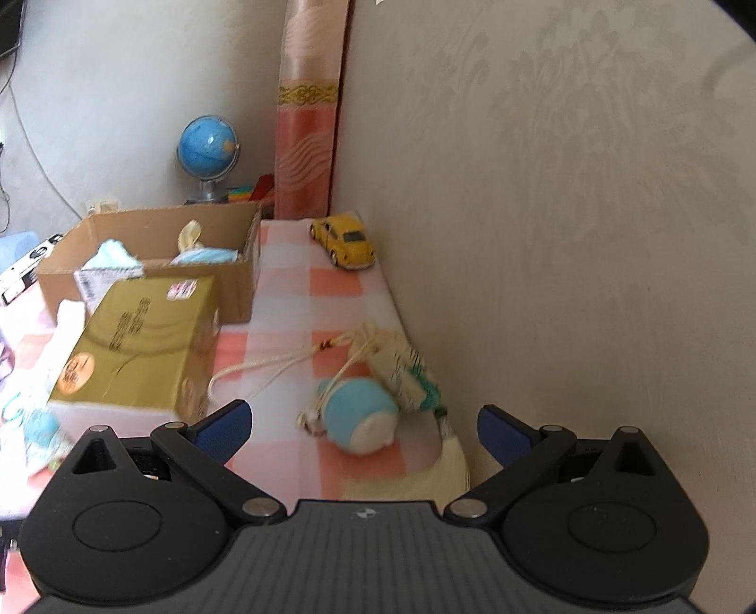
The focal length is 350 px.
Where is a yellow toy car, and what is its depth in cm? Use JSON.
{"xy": [342, 237], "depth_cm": 38.9}
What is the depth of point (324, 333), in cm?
30.6
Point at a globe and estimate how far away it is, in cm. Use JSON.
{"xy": [208, 146], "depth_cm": 88.9}
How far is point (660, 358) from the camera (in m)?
0.08
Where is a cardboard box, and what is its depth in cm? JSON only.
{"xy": [148, 233], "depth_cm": 34.7}
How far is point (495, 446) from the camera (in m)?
0.11
